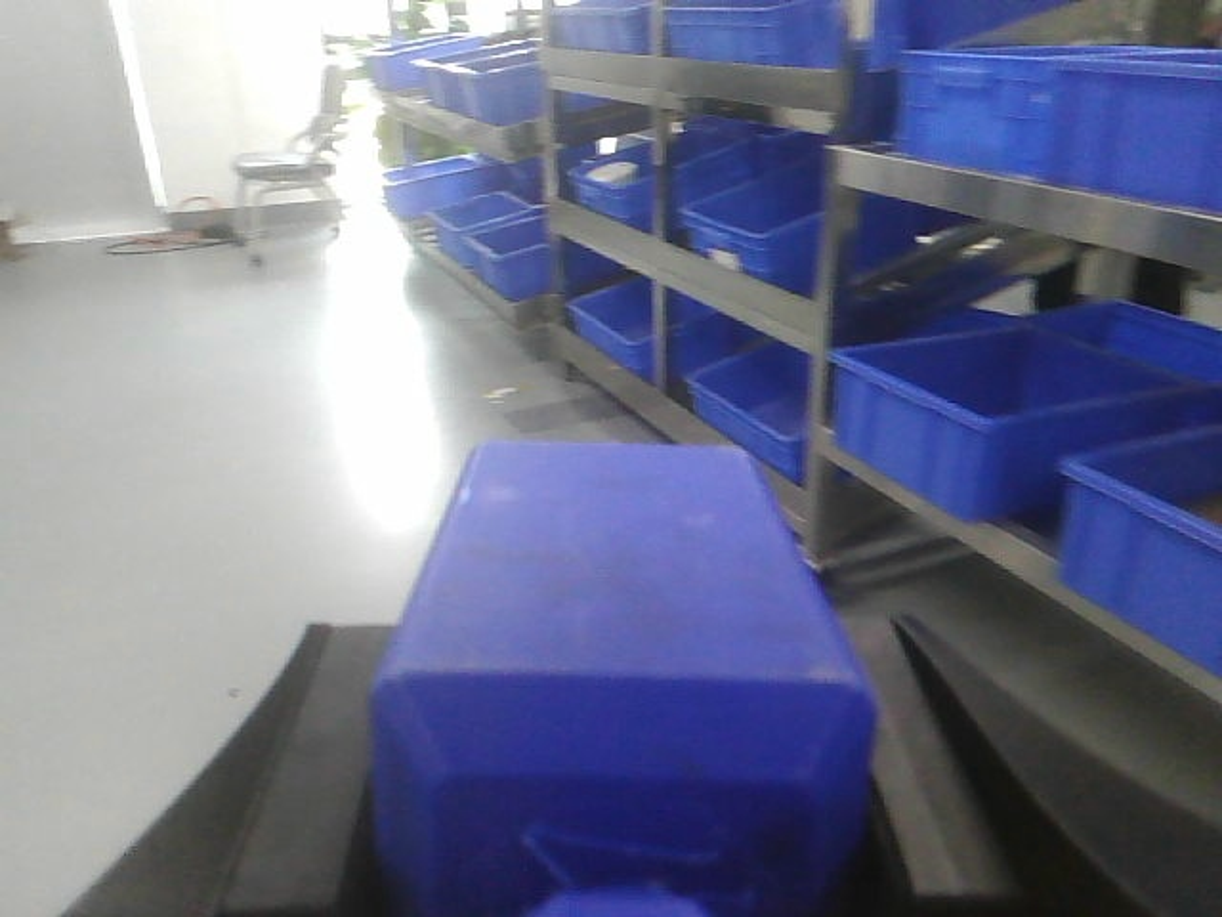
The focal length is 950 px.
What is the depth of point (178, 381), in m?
3.04
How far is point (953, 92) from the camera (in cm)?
141.2
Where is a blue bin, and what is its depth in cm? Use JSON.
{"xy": [621, 692], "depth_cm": 8.0}
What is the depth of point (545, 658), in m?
0.08
